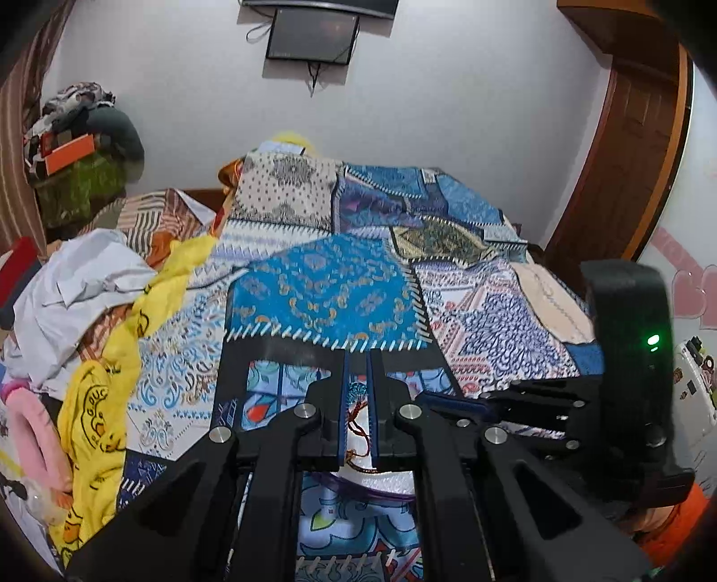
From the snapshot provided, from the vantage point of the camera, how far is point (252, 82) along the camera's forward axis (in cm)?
100.3

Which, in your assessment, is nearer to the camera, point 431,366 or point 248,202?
point 431,366

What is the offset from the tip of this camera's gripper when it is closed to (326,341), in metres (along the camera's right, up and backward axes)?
(-0.033, -0.018, -0.137)

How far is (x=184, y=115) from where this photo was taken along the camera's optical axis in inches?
39.69

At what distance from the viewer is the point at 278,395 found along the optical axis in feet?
0.686

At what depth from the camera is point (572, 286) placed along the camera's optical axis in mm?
1585

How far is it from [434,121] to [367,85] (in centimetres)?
43.3

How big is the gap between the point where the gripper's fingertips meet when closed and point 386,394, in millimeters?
40

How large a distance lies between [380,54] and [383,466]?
1556 millimetres

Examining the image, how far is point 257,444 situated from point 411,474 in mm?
136

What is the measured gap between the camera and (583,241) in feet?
4.948

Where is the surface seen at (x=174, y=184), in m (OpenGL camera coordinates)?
(-1.065, 0.604, -1.245)

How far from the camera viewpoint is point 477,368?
0.235 m

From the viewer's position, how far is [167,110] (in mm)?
954

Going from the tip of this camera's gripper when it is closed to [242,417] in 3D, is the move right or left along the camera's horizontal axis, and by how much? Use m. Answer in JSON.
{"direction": "left", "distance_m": 0.092}

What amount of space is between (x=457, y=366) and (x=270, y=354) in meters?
0.180

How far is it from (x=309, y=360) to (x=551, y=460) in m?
0.206

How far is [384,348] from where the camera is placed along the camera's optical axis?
28.1cm

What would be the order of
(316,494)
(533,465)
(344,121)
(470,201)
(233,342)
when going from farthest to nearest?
(344,121), (470,201), (233,342), (316,494), (533,465)

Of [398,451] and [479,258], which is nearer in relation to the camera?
[398,451]

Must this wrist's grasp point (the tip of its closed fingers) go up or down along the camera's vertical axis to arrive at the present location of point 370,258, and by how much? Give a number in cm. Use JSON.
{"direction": "up", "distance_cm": 8.1}

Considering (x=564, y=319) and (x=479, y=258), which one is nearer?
(x=564, y=319)

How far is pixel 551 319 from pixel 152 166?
1828mm

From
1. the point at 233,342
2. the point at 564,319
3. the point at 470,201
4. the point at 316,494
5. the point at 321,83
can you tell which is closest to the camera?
the point at 316,494

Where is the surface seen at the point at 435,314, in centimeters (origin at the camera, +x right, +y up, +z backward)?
(9.4, -3.1, -33.0)

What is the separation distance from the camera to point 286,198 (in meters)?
0.547

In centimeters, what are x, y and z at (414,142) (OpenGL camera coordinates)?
(30.8, 82.7, -137.6)
